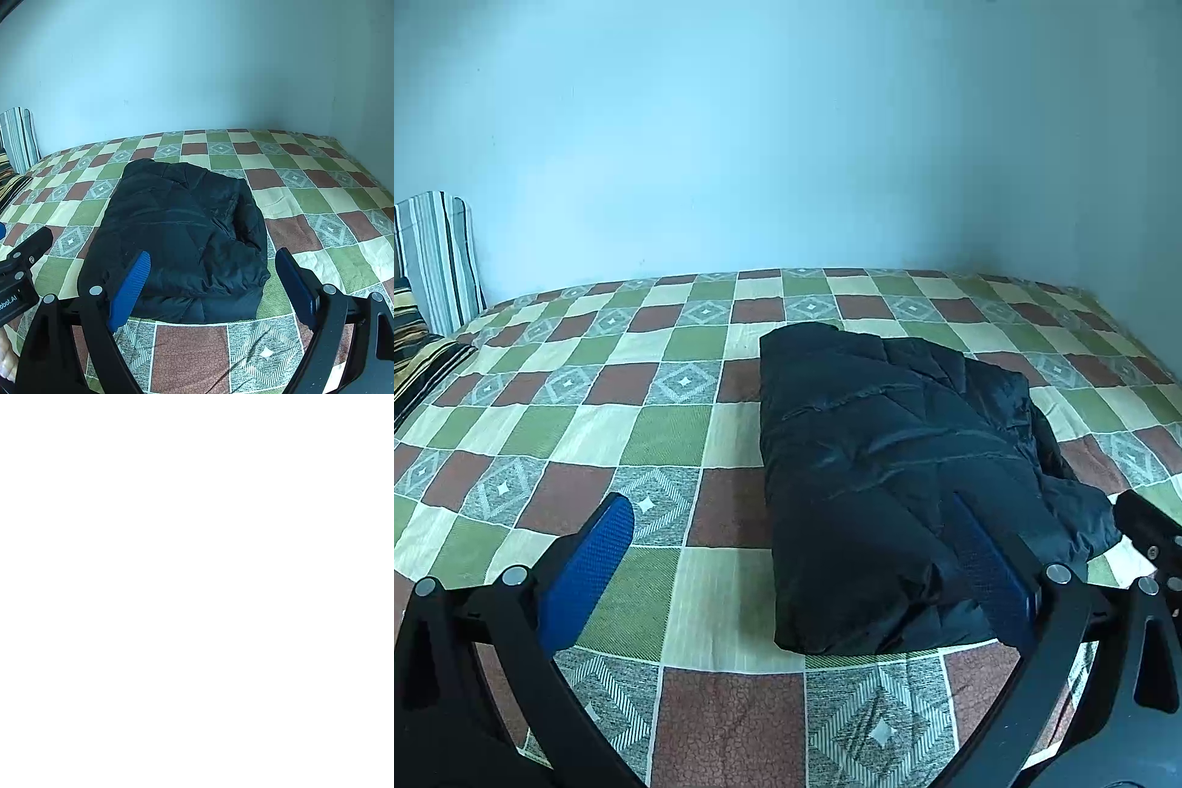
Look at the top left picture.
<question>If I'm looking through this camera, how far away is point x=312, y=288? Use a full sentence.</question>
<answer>Seen from the camera, point x=312, y=288 lies at a depth of 0.065 m.</answer>
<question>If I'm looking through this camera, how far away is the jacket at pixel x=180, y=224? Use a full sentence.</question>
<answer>Seen from the camera, the jacket at pixel x=180, y=224 lies at a depth of 0.251 m.</answer>
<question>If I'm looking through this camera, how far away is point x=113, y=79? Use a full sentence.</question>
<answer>Seen from the camera, point x=113, y=79 lies at a depth of 0.725 m.</answer>
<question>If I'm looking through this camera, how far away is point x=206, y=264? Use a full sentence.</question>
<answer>Seen from the camera, point x=206, y=264 lies at a depth of 0.195 m.</answer>
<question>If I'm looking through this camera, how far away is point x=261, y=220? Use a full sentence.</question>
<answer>Seen from the camera, point x=261, y=220 lies at a depth of 0.340 m.</answer>
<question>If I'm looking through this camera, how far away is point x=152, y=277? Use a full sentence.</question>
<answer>Seen from the camera, point x=152, y=277 lies at a depth of 0.187 m.</answer>
